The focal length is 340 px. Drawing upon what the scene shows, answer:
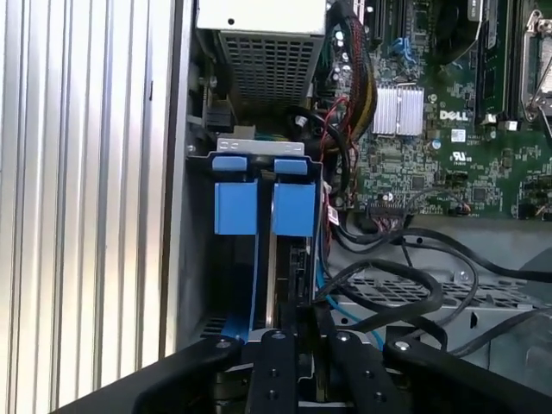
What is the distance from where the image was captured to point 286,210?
0.172m

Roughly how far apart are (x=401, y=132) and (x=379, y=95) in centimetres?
3.8

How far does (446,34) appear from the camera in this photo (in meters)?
0.273

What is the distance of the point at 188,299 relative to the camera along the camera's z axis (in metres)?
0.193

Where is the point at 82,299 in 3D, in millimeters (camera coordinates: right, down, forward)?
(-184, 84, 323)

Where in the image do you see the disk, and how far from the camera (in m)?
[293,212], 0.172 m

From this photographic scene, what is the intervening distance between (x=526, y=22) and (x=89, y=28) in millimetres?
410

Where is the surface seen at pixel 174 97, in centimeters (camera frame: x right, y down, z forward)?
(-4.7, -5.3, 15.8)

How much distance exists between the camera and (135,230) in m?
0.328

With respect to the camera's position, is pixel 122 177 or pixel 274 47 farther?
pixel 122 177

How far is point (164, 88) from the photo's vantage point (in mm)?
331

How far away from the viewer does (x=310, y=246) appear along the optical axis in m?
0.178

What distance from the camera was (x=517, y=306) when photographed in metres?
0.236

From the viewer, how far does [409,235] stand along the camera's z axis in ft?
1.015

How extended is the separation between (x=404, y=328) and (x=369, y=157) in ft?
0.490

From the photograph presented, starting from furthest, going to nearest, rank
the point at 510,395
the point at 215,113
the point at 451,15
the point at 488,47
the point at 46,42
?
the point at 46,42, the point at 488,47, the point at 451,15, the point at 215,113, the point at 510,395

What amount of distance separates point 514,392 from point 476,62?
322mm

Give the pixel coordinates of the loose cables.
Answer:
[406, 285]

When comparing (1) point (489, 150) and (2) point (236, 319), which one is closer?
(2) point (236, 319)
